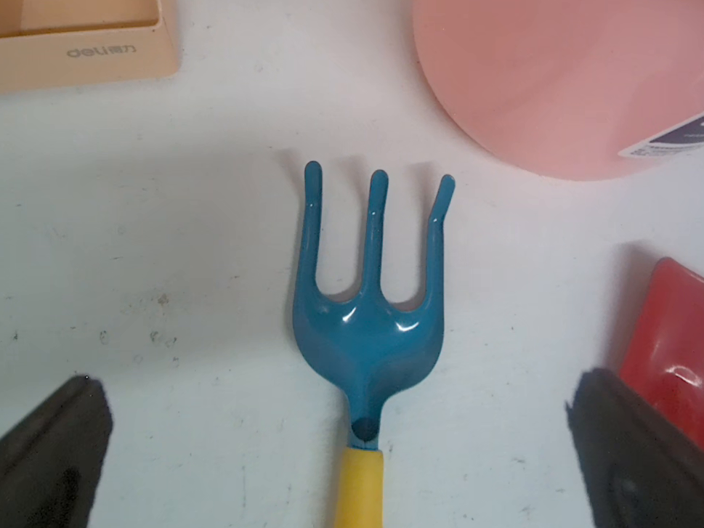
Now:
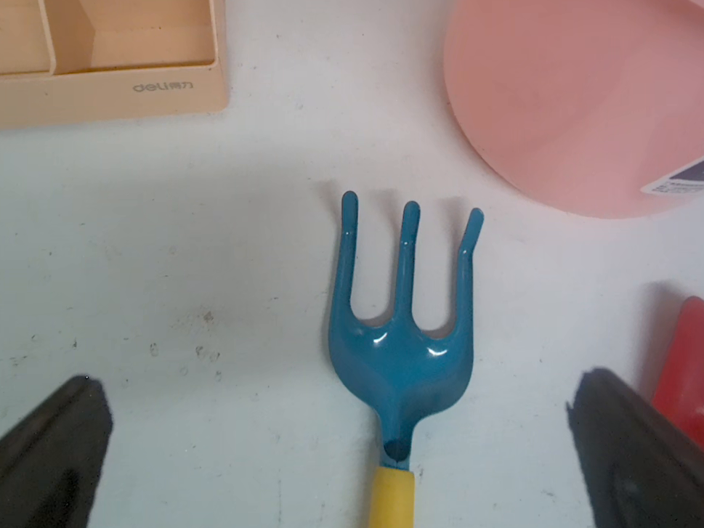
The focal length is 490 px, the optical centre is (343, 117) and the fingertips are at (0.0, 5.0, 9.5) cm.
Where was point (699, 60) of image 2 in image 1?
[691, 16]
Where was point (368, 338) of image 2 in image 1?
[335, 315]
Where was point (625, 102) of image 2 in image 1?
[607, 62]
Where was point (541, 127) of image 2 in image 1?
[516, 89]
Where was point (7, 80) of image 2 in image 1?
out of view
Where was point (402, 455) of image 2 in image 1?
[370, 435]
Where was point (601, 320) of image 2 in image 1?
[573, 284]
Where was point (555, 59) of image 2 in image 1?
[533, 15]
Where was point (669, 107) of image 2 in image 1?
[654, 67]
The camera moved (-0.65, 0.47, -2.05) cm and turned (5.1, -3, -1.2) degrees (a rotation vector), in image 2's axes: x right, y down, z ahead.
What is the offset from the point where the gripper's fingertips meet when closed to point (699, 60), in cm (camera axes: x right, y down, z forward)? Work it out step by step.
In image 1: (691, 16)
Lens distortion: small
With the camera's turn undone = (691, 16) rotated by (-5.1, 3, 1.2) degrees = (728, 65)
Parallax in x = 728 − 699 = 29 px
Pixels from centre = 728 − 343 = 385 px
Depth = (focal length × move right − pixels from centre × move ahead) ÷ parallax = (490 × (-0.65) − 385 × (-2.05)) ÷ 29 = (-318.5 − (-789.25)) ÷ 29 = 470.75 ÷ 29 = 16.2 cm
Right of the camera = (x − centre x) × depth ÷ focal length = (699 − 343) × 16.2 ÷ 490 = 11.8 cm
Down from the camera = (y − centre y) × depth ÷ focal length = (60 − 117) × 16.2 ÷ 490 = -1.9 cm
From the fingertips = (right, down, depth) − fingertips = (11.8, -1.9, 16.2) − (0.0, 5.0, 9.5) = (11.8, -6.9, 6.7) cm
Between the fingers? no
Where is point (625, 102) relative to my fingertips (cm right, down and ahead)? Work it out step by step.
In image 1: (607, 62)
Lens distortion: small
With the camera's turn undone = (607, 62) rotated by (-5.1, 3, 1.2) degrees = (640, 111)
Parallax in x = 640 − 625 = 15 px
Pixels from centre = 640 − 343 = 297 px
Depth = (focal length × move right − pixels from centre × move ahead) ÷ parallax = (490 × (-0.65) − 297 × (-2.05)) ÷ 15 = (-318.5 − (-608.85)) ÷ 15 = 290.35 ÷ 15 = 19.4 cm
Right of the camera = (x − centre x) × depth ÷ focal length = (625 − 343) × 19.4 ÷ 490 = 11.2 cm
Down from the camera = (y − centre y) × depth ÷ focal length = (102 − 117) × 19.4 ÷ 490 = -0.6 cm
From the fingertips = (right, down, depth) − fingertips = (11.2, -0.6, 19.4) − (0.0, 5.0, 9.5) = (11.2, -5.6, 9.9) cm
Between the fingers? no
